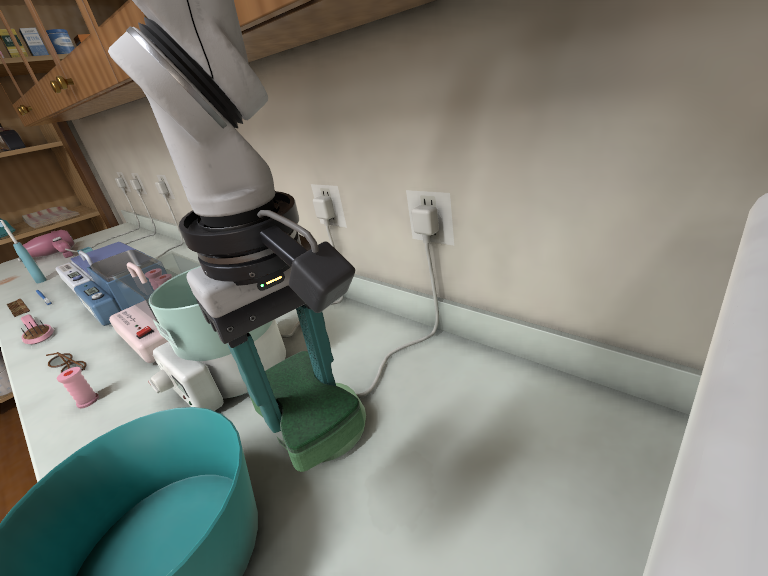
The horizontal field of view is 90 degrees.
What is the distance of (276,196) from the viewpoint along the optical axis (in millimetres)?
265

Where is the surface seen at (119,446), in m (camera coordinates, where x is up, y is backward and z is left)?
(-0.180, -0.436, 0.300)

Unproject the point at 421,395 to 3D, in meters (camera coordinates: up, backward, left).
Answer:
(-0.150, -0.539, -0.052)

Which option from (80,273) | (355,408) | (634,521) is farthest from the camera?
(80,273)

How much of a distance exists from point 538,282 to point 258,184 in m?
0.404

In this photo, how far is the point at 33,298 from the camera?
113.9cm

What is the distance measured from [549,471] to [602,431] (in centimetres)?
8.7

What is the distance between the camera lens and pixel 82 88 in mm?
816

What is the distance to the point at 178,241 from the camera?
141.5 centimetres

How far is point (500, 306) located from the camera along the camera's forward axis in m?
0.570

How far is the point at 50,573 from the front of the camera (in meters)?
0.370

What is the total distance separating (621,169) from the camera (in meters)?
0.387

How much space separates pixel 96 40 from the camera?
0.650 metres

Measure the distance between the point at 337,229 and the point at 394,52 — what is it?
33.6 centimetres

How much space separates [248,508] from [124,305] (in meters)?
0.737

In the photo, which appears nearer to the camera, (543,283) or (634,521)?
(634,521)

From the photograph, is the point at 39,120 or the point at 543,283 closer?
the point at 543,283

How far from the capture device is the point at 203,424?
445 mm

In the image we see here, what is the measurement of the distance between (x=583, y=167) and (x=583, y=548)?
1.208 feet

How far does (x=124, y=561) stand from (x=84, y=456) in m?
0.116

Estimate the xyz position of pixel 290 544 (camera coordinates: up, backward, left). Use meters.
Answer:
(-0.259, -0.389, 0.094)

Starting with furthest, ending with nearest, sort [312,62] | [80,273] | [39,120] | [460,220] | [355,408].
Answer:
[39,120] > [80,273] > [312,62] > [460,220] > [355,408]

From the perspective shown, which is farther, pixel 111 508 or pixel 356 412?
pixel 111 508
